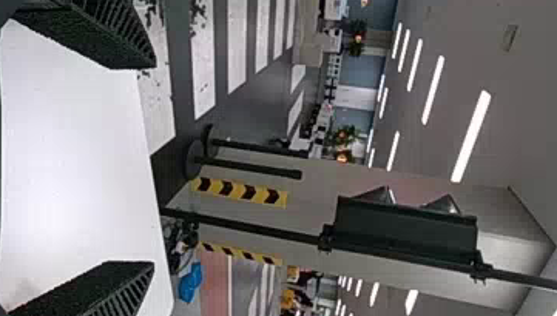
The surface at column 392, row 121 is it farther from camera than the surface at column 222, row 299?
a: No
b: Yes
b: Yes
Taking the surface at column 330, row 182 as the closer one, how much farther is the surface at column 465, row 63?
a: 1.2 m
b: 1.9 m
b: 1.9 m
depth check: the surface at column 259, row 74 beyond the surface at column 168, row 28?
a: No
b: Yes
b: Yes
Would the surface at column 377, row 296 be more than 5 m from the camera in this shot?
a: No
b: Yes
b: Yes
